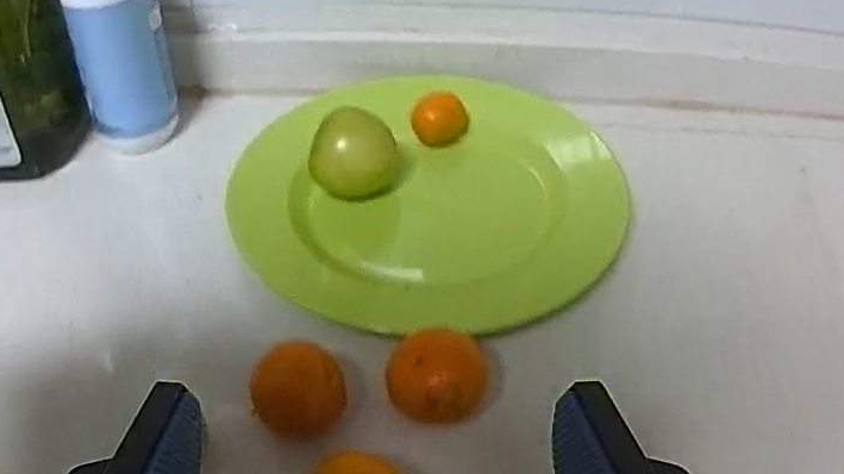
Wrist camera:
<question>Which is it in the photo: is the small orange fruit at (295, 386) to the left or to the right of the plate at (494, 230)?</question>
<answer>Left</answer>
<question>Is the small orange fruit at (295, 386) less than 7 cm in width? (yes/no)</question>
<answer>Yes</answer>
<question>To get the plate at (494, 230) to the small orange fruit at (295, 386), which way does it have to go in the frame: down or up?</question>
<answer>Down</answer>
